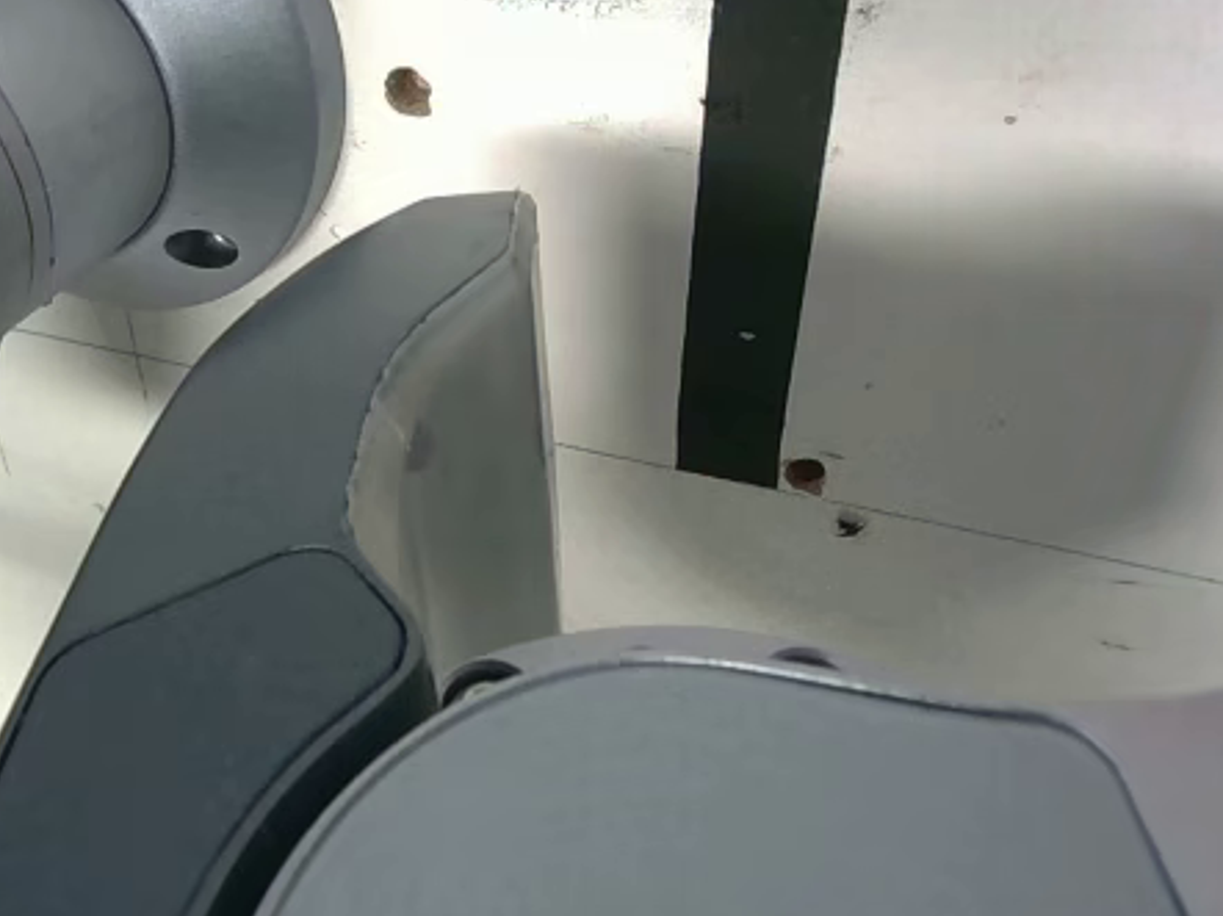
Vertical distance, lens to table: 16.6 cm
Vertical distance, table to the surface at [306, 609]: 12.4 cm
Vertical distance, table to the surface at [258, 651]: 12.8 cm
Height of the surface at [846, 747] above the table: 12.9 cm
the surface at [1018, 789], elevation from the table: 12.9 cm
